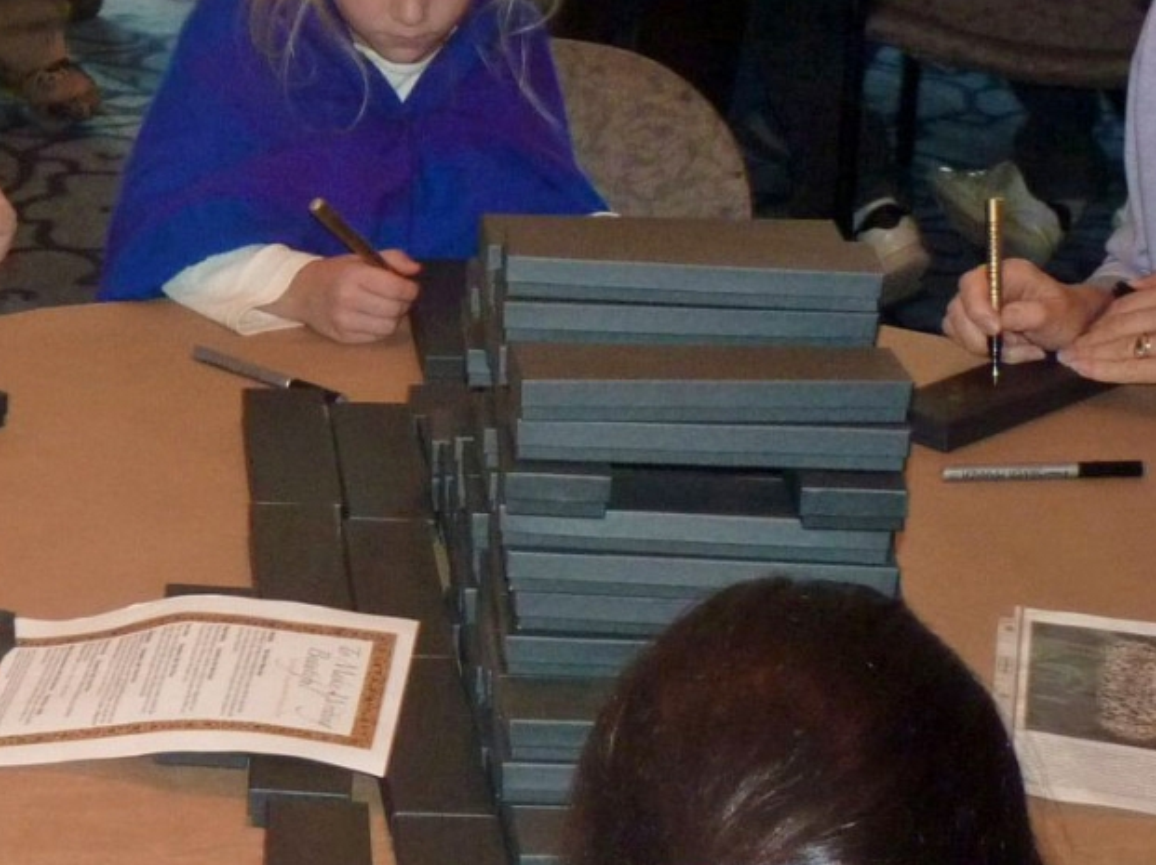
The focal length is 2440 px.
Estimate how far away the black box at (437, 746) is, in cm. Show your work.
Opposite edges: (437, 658), (437, 815)
Actual span ≈ 9.8 cm
Span in pixels = 815 - 658 = 157 px
Distance = focal length × actual span / span in pixels = 2440 × 9.8 / 157 = 152.3 cm
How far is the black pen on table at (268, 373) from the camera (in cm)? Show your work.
Opposite edges: (192, 352), (338, 401)
Actual span ≈ 13.0 cm
Span in pixels = √((338 - 192)² + (401 - 352)²) = 154 px
Distance = focal length × actual span / span in pixels = 2440 × 13.0 / 154 = 206.0 cm
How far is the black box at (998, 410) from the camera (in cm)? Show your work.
Opposite edges: (915, 442), (1093, 379)
Actual span ≈ 15.8 cm
Span in pixels = √((1093 - 915)² + (442 - 379)²) = 189 px
Distance = focal length × actual span / span in pixels = 2440 × 15.8 / 189 = 204.0 cm
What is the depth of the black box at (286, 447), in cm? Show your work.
Opposite edges: (292, 390), (292, 504)
Actual span ≈ 8.9 cm
Span in pixels = 504 - 390 = 114 px
Distance = focal length × actual span / span in pixels = 2440 × 8.9 / 114 = 190.5 cm
